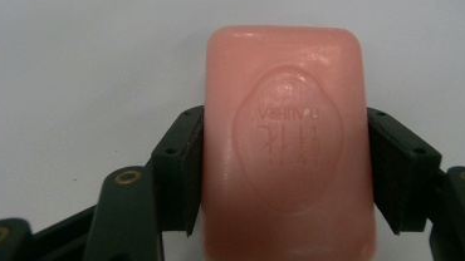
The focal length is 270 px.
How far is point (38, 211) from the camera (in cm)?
10.0
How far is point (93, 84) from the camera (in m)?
0.11
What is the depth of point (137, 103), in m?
0.11
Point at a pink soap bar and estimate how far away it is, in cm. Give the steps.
Position in the image: (287, 201)
Edges: (204, 143), (367, 143)
Size in the image = 367 - 204 = 163 px
Physical size ≈ 4.8 cm
Depth = focal length · physical size / size in the image = 270 · 4.8 / 163 = 8.0 cm
